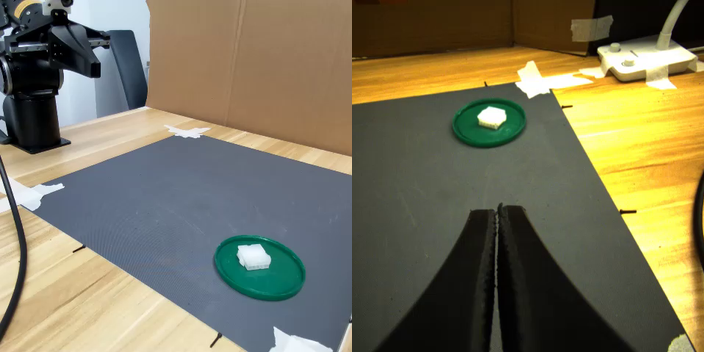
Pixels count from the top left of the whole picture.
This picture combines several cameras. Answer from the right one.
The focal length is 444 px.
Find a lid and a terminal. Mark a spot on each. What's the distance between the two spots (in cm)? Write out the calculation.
Lid: at (513, 122), depth ≈ 42.1 cm
Terminal: at (491, 117), depth ≈ 42.2 cm
Gap across the image ≈ 2.1 cm
Depth gap = 42.2 - 42.1 = 0.1 cm
Straight-line distance = sqrt(gap across the image^2 + depth gap^2) = sqrt(2.1^2 + 0.1^2) = 2.1 cm
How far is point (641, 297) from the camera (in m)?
0.278
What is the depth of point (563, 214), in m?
0.336
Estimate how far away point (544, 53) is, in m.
0.519
